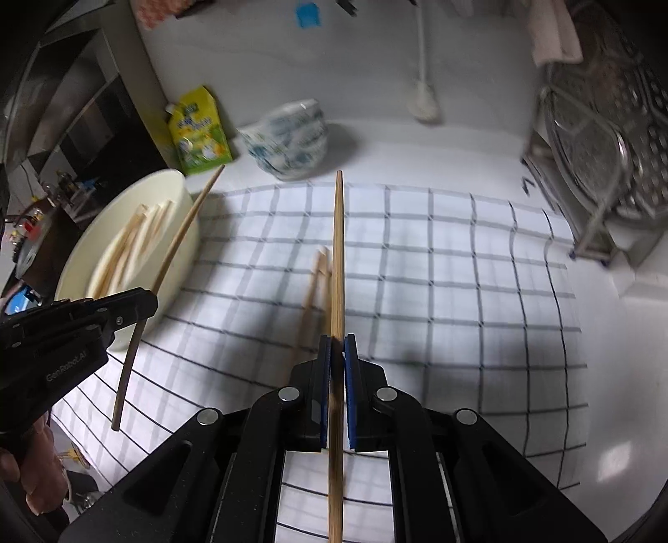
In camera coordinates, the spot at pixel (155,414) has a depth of 0.192m.
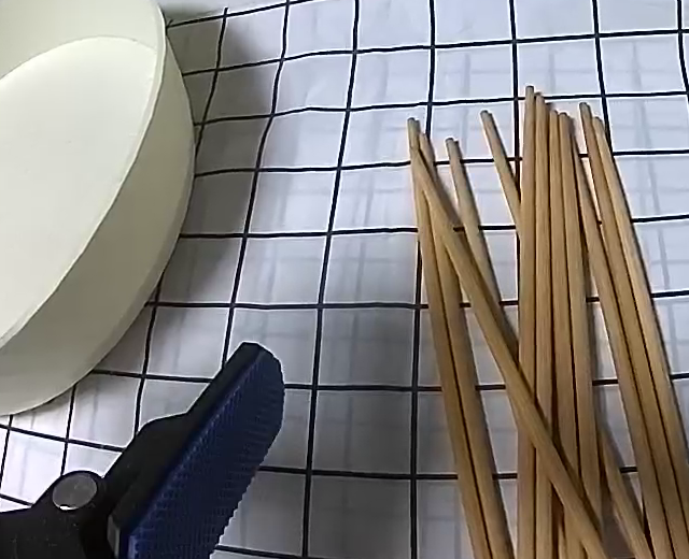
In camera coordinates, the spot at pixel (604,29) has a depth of 0.328m.
